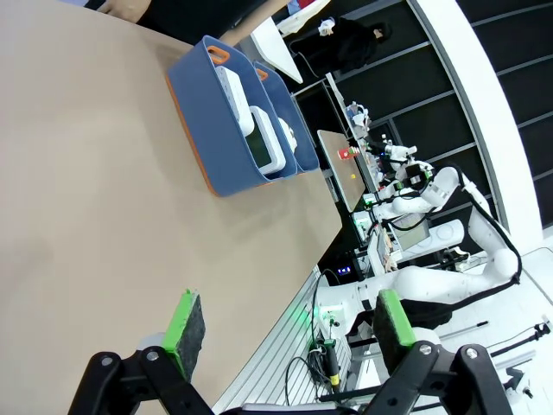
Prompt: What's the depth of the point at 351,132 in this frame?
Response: about 323.4cm

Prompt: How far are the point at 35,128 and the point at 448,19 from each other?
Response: about 434.5cm

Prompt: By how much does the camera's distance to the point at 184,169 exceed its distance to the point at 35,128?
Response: about 21.3cm

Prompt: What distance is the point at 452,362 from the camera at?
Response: about 8.6cm

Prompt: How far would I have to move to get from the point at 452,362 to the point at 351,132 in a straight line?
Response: about 335.9cm

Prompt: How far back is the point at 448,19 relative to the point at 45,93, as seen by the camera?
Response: about 273.0cm

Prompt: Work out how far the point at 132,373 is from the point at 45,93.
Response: about 33.5cm

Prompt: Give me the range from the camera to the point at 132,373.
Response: about 8.8cm

